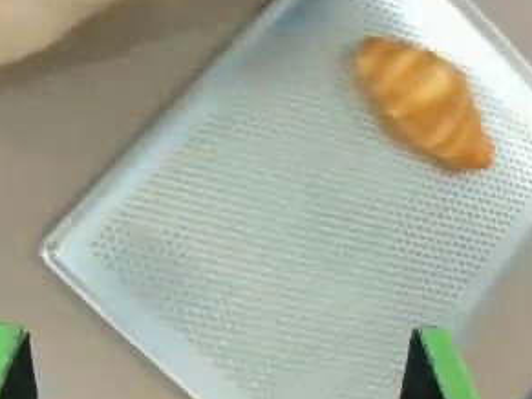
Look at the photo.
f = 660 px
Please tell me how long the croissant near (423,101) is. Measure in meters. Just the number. 0.121
